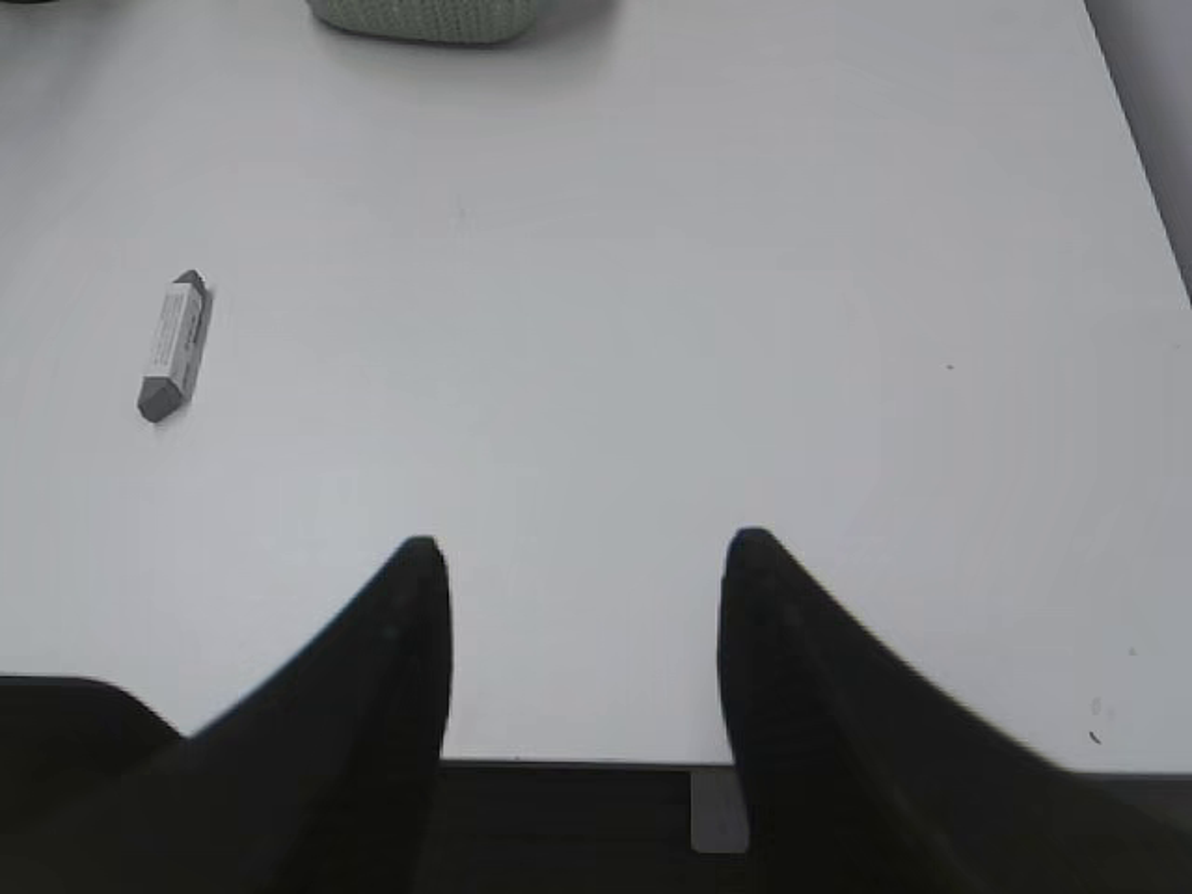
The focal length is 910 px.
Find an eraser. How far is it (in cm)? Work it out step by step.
Position in the image: (172, 367)
Endpoints: (158, 421), (195, 273)
Span in pixels = √((195 − 158)² + (421 − 273)²) = 153 px
Real span ≈ 6.4 cm
Depth = focal length × real span ÷ span in pixels = 910 × 6.4 ÷ 153 = 38.1 cm
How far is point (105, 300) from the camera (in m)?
0.386
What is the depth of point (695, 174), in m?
0.427
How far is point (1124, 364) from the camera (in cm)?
38.4
